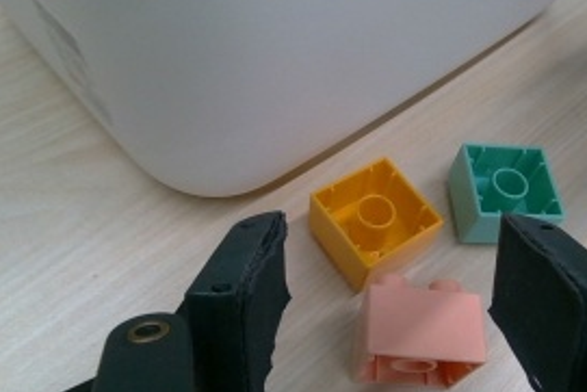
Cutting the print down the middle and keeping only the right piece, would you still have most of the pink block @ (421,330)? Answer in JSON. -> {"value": "yes"}
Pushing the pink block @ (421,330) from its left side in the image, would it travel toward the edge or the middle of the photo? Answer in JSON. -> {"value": "the edge"}
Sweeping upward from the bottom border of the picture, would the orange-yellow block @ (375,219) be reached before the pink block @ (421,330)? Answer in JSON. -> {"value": "no"}
